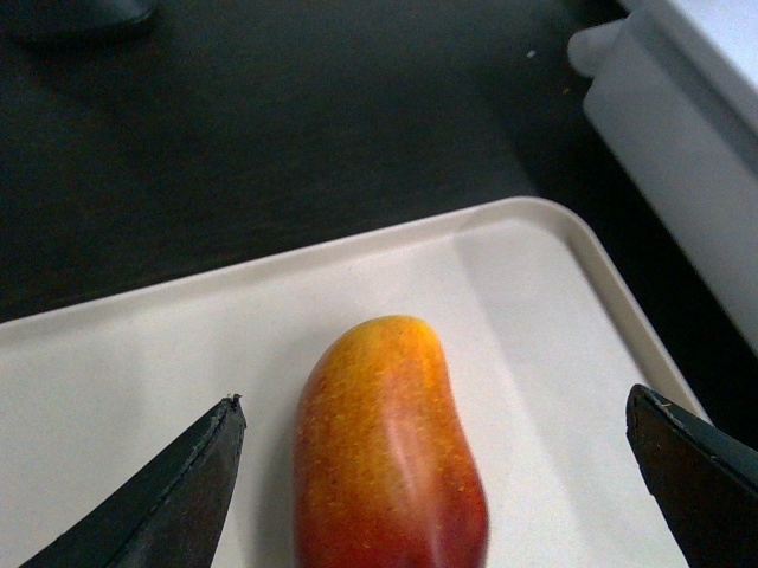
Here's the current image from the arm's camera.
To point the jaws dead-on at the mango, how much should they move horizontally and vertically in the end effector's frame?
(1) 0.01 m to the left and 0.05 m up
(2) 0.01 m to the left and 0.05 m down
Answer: (2) 0.01 m to the left and 0.05 m down
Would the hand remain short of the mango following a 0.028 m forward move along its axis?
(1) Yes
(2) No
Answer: (2) No
